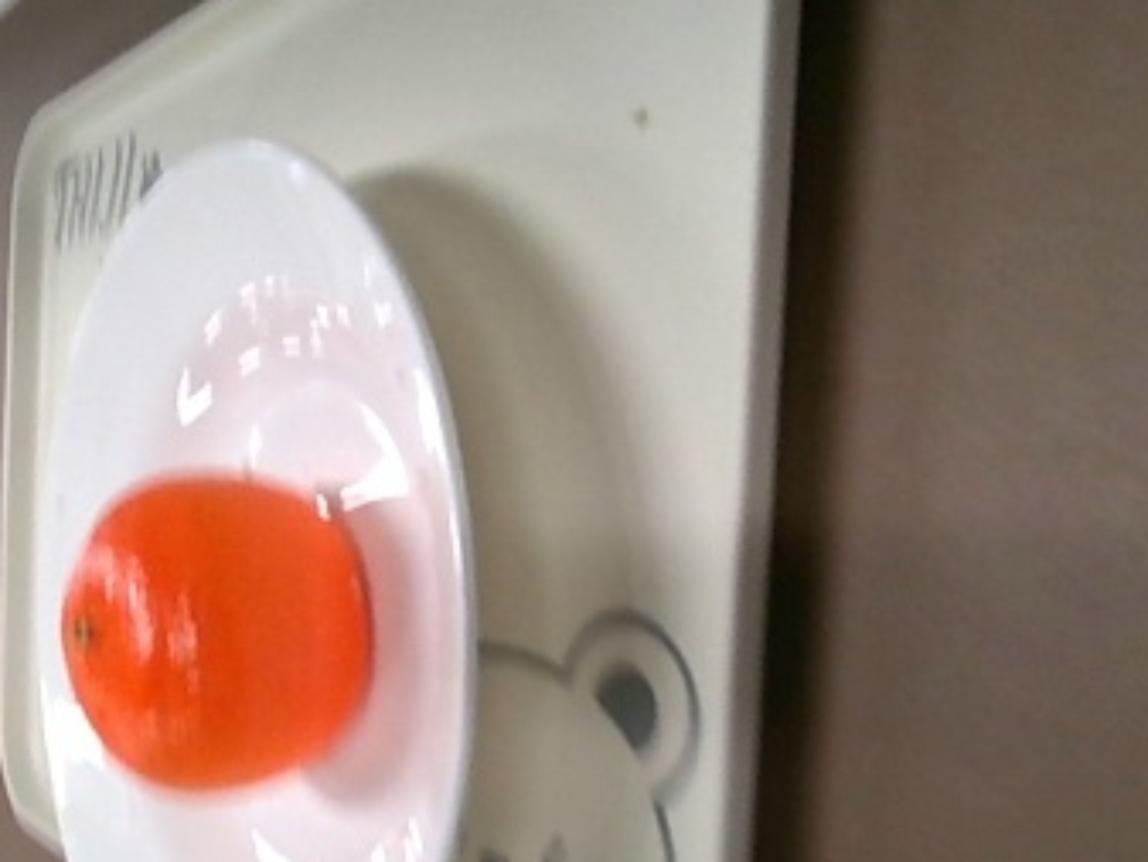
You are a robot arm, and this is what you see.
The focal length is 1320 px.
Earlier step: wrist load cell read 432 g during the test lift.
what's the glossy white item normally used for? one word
Serving
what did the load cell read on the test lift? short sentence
The load cell read 432 g.
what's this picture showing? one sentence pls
An orange fruit sits in a shiny white dish on a cream tray printed with a cartoon bear, with a brown surface beside it.
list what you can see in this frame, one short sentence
An orange fruit, a shiny white dish, a cream tray with a bear drawing, and a brown surface.
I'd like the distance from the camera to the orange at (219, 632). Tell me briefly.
Somewhere near 27.9 cm.
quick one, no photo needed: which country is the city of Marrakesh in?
Morocco
